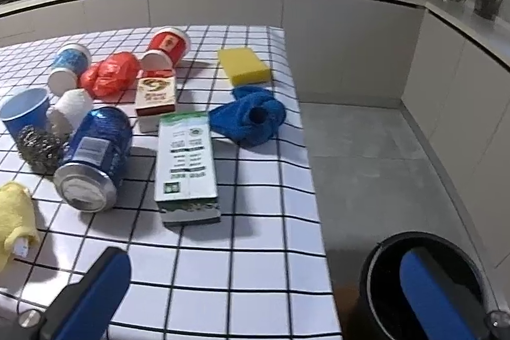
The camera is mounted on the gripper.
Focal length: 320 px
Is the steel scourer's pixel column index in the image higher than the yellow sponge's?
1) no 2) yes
1
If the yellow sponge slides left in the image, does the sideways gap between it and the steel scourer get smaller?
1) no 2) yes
2
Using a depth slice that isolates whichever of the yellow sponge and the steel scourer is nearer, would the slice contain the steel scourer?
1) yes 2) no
1
